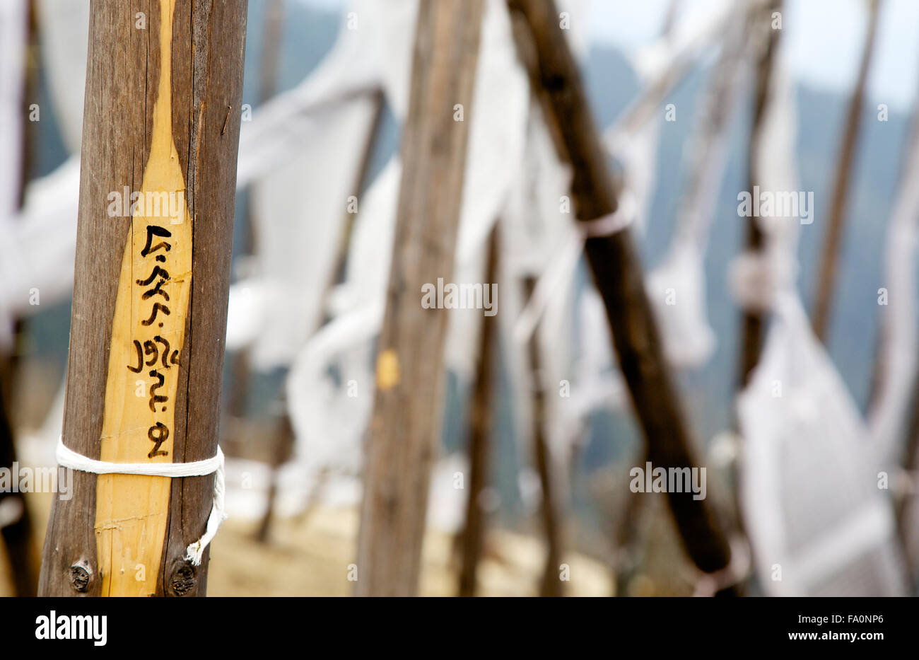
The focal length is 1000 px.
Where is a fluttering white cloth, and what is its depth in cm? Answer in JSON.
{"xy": [807, 429], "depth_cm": 214.4}
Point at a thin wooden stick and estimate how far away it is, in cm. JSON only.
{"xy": [478, 438], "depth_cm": 271.8}
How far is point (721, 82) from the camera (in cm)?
237.9
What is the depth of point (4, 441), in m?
2.000
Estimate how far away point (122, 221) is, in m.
1.226
